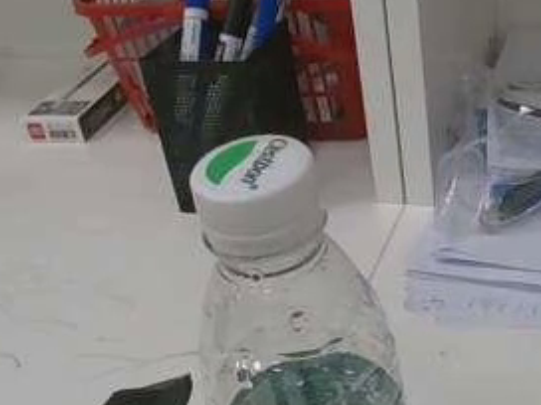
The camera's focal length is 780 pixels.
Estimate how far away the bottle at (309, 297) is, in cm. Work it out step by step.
Real span ≈ 4.8 cm
Edge pixels: (203, 302), (374, 294)
Span in pixels = √((374 − 203)² + (302 − 294)²) = 171 px
Depth = focal length × real span / span in pixels = 780 × 4.8 / 171 = 21.9 cm
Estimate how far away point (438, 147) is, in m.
0.49
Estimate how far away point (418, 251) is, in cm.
44.8
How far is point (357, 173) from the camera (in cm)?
54.1
